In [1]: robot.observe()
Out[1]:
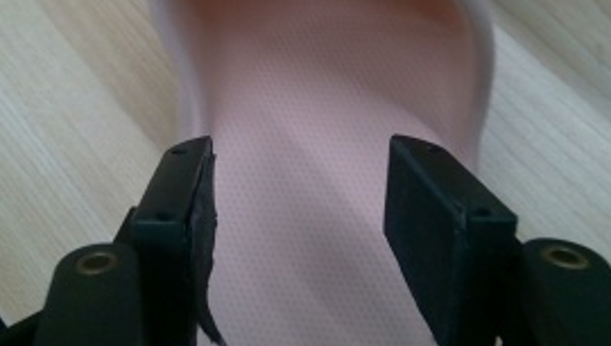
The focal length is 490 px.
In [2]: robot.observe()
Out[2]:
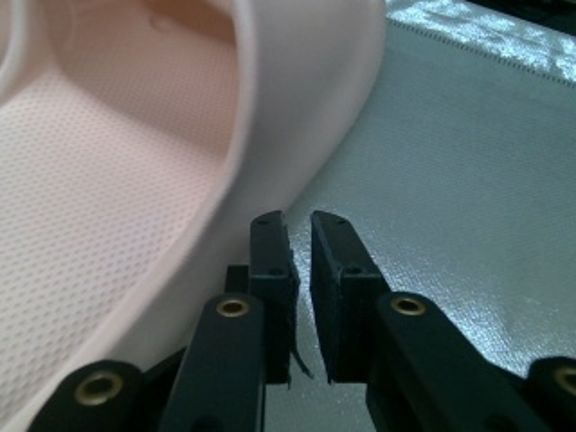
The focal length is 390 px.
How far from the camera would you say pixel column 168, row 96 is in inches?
8.1 inches.

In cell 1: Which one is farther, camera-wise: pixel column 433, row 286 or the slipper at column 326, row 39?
The slipper at column 326, row 39.

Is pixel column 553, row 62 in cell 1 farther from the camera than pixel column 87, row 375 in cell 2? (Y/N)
Y.

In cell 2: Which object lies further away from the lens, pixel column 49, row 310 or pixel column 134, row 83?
Pixel column 134, row 83.

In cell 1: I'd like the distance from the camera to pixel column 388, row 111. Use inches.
6.0 inches.

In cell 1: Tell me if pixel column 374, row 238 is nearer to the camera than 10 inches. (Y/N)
Y.

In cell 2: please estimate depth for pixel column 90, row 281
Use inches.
5.7 inches.

